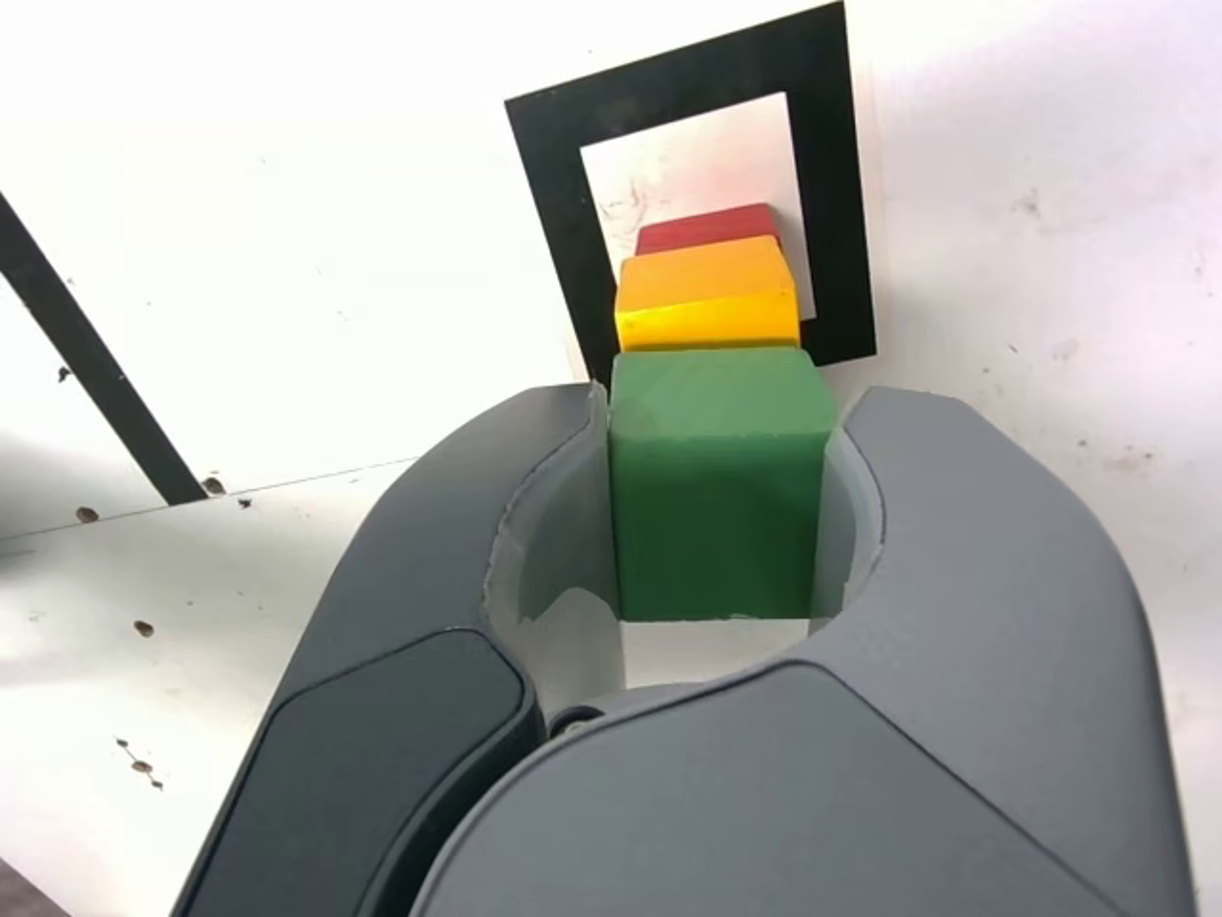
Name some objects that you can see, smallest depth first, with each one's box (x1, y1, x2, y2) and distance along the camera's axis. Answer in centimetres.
1. yellow block: [615, 237, 800, 352]; 16.5 cm
2. red block: [636, 204, 779, 256]; 21.7 cm

